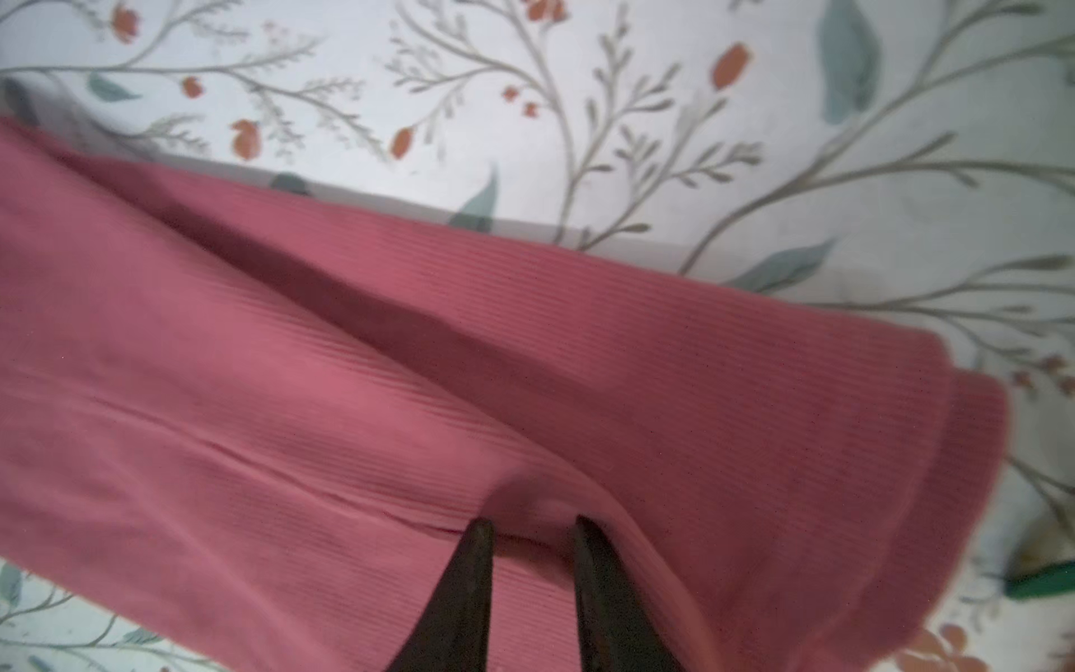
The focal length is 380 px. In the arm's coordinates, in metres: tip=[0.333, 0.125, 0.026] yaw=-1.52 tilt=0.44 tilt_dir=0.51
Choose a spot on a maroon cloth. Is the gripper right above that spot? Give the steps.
Maroon cloth: at (293, 381)
Spot straight below the gripper: (537, 536)
Error right in the image ≈ -0.072 m
Error up in the image ≈ 0.035 m
Image right, in the arm's axes = (cos(yaw), sin(yaw)) = (cos(-1.52), sin(-1.52)) = (0.051, -0.999)
Image up, in the arm's axes = (-sin(yaw), cos(yaw)) = (0.999, 0.051)
Move = error right · image right + error up · image up = -0.072 · (0.051, -0.999) + 0.035 · (0.999, 0.051) = (0.031, 0.074) m
Target = tip + move = (0.333, 0.125) + (0.031, 0.074) = (0.364, 0.199) m
Distance to move = √(0.031² + 0.074²) = 0.080 m
Lined up (within 0.02 m)? 0.080 ≥ 0.02, so no
